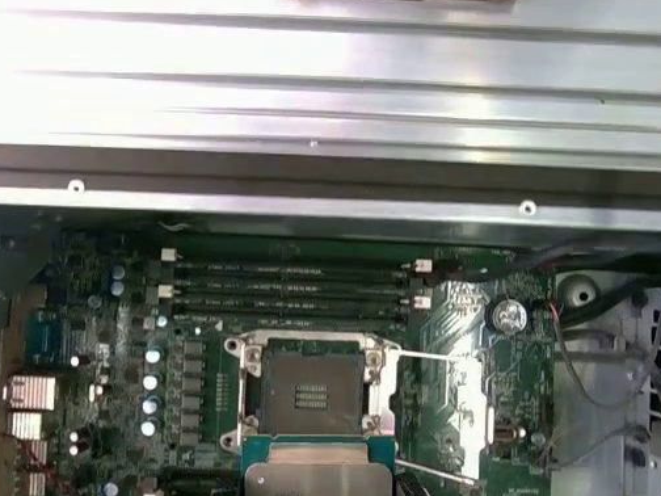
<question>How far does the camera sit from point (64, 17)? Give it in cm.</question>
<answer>32.7</answer>
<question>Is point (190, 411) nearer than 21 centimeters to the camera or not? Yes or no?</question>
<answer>No.</answer>
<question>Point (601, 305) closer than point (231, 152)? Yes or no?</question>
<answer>No.</answer>
